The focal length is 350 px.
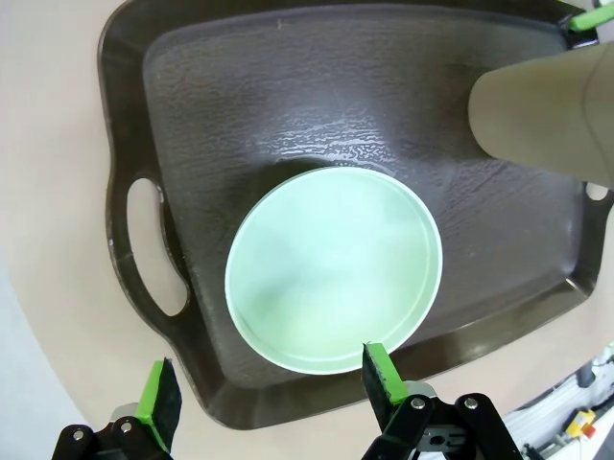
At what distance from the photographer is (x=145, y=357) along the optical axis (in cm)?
23.0

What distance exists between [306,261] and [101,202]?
13.5cm

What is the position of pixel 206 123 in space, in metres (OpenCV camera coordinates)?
(-0.054, -0.066, 0.190)

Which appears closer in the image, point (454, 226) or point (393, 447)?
point (393, 447)

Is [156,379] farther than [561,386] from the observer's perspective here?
No

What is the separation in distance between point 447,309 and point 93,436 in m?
0.251

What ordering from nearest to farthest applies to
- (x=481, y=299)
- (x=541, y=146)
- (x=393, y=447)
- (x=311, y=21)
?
1. (x=393, y=447)
2. (x=541, y=146)
3. (x=311, y=21)
4. (x=481, y=299)

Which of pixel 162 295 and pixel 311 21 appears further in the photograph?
pixel 162 295

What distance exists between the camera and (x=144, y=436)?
0.302 feet

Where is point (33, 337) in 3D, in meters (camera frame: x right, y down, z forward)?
(-0.211, 0.080, 0.210)

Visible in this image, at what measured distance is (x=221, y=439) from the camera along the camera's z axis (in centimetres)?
26.6

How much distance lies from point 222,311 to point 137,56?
6.73 inches

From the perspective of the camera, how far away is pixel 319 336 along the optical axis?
0.204m

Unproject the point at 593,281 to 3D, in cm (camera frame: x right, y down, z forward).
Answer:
(30.6, 4.6, 26.8)

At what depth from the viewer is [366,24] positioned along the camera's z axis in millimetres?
187

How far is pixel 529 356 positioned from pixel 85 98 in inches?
18.17

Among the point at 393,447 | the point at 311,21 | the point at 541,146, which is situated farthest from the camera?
the point at 311,21

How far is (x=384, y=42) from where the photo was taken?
0.191 metres

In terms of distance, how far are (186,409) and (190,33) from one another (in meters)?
0.273

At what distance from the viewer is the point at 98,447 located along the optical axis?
0.280 ft

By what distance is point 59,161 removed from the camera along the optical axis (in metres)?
0.181

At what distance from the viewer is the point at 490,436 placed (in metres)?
0.083

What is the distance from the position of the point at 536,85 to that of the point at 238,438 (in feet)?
1.110
